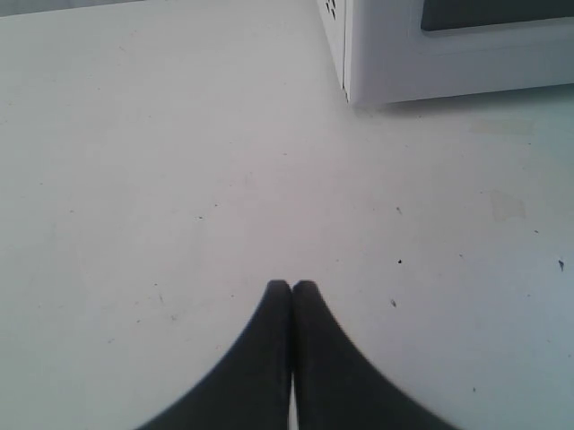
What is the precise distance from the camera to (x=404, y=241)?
0.313 m

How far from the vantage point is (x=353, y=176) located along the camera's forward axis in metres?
0.370

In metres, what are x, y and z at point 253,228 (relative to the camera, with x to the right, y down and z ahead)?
(-0.024, 0.026, 0.333)

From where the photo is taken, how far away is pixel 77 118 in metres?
0.460

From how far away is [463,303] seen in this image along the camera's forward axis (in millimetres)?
273

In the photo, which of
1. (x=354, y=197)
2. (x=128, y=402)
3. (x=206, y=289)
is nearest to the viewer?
(x=128, y=402)

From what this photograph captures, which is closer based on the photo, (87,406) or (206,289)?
(87,406)

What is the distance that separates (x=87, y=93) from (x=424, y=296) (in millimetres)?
415

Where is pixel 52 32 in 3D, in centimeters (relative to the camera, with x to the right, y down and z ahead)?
(-31.7, -22.2, 60.8)

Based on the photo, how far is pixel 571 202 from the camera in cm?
33.4

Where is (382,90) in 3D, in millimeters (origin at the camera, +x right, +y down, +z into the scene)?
(88, -96, 402)

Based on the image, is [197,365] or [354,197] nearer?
[197,365]

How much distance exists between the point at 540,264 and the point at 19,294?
349 mm

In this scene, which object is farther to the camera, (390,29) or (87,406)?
(390,29)

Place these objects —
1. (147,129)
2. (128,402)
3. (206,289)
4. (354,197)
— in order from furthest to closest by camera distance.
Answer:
1. (147,129)
2. (354,197)
3. (206,289)
4. (128,402)

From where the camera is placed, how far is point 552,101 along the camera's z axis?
0.428 meters

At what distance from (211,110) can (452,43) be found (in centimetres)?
23.8

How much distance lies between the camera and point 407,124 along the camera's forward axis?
41.7 cm

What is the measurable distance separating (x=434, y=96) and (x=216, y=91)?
0.740 feet

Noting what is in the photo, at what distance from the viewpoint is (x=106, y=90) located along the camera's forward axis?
496 millimetres

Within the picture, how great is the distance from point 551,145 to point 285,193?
233 mm

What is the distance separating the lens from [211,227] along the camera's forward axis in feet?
1.102

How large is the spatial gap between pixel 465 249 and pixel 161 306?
8.12 inches
